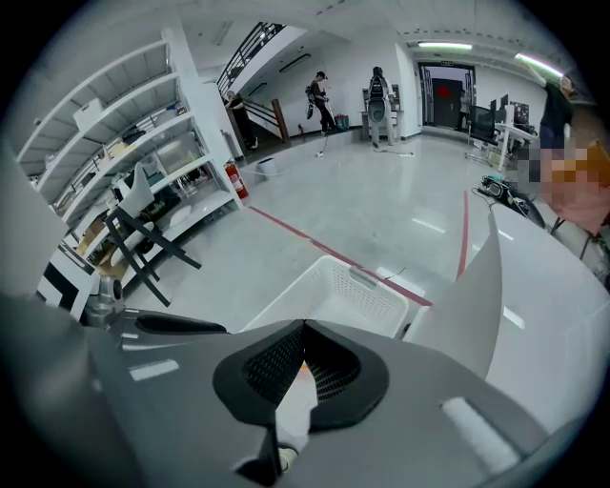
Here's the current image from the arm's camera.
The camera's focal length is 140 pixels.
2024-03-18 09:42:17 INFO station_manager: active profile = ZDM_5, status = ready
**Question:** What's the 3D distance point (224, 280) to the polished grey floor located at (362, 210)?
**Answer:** 93.6 cm

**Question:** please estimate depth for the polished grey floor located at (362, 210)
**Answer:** 87.8 cm

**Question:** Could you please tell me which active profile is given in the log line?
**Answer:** ZDM_5

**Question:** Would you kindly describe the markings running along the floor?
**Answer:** Red stripes

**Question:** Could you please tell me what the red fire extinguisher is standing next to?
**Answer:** The red fire extinguisher is next to the end of the white shelving unit.

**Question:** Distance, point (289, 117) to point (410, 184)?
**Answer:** 502.5 cm

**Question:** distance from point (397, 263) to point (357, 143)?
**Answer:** 318.9 cm

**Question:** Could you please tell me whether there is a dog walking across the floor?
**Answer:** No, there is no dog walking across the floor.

